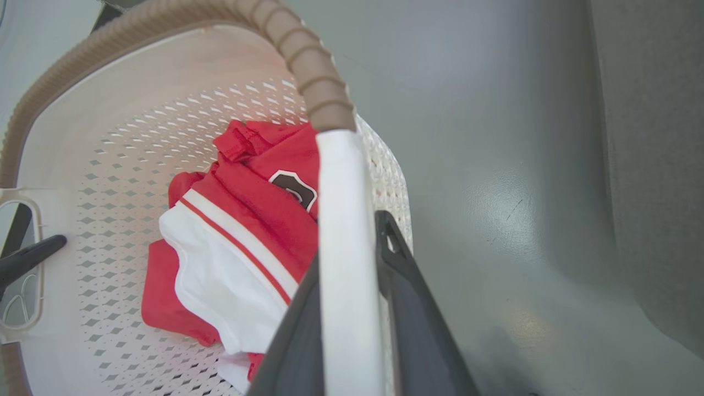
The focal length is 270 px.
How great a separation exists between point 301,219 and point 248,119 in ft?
0.266

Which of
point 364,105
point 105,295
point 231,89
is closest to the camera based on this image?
point 231,89

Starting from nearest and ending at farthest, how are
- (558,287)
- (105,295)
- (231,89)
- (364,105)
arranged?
(231,89), (105,295), (558,287), (364,105)

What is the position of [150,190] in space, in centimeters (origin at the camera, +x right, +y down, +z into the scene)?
(-18.1, -0.6, 23.7)

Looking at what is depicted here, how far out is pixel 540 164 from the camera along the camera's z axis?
1.096 feet

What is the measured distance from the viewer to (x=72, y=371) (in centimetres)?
18.6

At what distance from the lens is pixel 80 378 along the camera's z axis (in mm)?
186

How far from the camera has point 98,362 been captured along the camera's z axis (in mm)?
198

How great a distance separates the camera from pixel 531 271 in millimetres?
332

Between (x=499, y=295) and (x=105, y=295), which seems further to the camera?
(x=499, y=295)

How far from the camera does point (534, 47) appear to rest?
345mm

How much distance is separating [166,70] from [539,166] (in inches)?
15.25

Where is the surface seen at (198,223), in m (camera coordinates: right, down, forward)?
(-0.103, 0.018, 0.179)

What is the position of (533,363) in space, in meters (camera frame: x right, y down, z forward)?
(0.223, 0.207, 0.326)

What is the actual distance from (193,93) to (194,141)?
0.195 feet

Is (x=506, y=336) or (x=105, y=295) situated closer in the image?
(x=105, y=295)

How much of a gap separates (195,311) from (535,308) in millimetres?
369

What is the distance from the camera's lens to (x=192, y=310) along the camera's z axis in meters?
0.192

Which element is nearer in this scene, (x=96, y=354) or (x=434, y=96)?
(x=96, y=354)

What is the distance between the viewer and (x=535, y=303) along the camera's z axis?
0.327 m

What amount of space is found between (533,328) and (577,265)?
0.307 feet

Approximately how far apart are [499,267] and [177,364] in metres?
0.362

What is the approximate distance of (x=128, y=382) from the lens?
7.79 inches
